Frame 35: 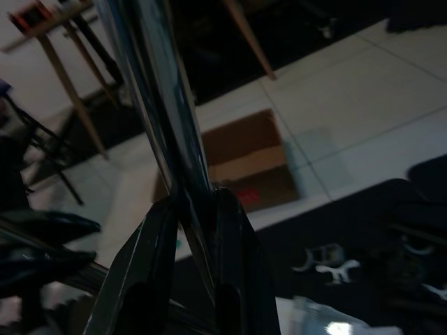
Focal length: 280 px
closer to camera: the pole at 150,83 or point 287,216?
the pole at 150,83
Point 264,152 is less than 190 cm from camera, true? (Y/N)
Y
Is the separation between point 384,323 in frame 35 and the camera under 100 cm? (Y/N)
Y
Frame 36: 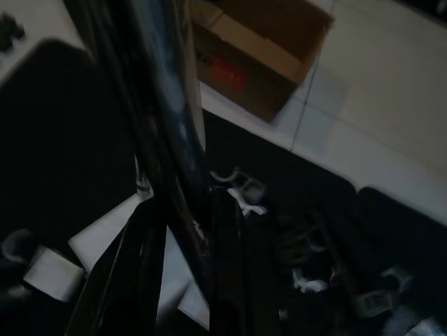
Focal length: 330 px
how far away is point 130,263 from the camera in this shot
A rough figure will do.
7 cm
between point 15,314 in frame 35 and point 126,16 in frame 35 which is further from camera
point 15,314 in frame 35
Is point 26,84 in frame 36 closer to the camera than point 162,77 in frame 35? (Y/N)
N
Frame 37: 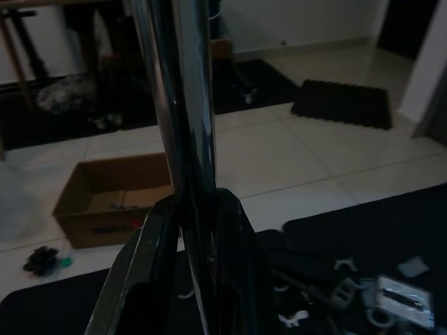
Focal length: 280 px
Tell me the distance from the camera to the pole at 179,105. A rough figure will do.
8 cm
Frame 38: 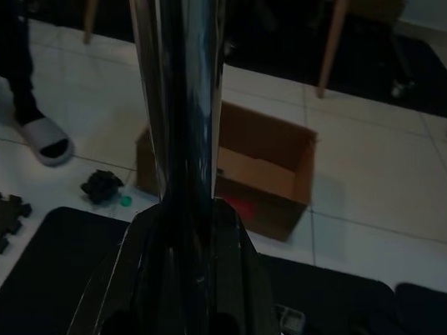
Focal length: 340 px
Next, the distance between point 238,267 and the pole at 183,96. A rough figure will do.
4 cm
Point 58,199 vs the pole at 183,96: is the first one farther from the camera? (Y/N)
Y
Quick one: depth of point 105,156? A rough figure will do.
95 cm
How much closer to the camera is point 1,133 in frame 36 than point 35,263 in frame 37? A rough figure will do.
19 cm
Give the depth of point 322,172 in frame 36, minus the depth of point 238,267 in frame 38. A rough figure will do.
75 cm
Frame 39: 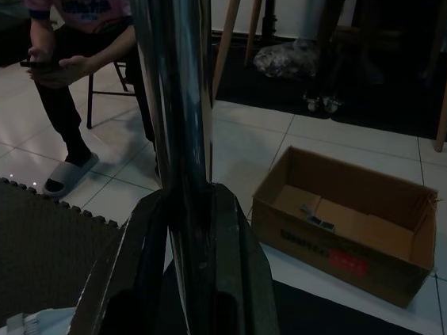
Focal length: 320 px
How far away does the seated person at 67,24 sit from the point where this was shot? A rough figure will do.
99 cm
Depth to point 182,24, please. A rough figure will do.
8 cm
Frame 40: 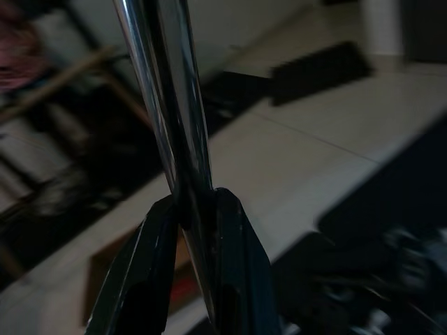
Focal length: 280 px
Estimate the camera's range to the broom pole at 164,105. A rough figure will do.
8 cm
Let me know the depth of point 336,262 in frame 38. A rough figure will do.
85 cm
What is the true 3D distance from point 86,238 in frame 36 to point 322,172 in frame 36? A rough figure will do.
56 cm
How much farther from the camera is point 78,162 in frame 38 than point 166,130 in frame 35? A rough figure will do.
83 cm
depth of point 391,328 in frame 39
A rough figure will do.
74 cm
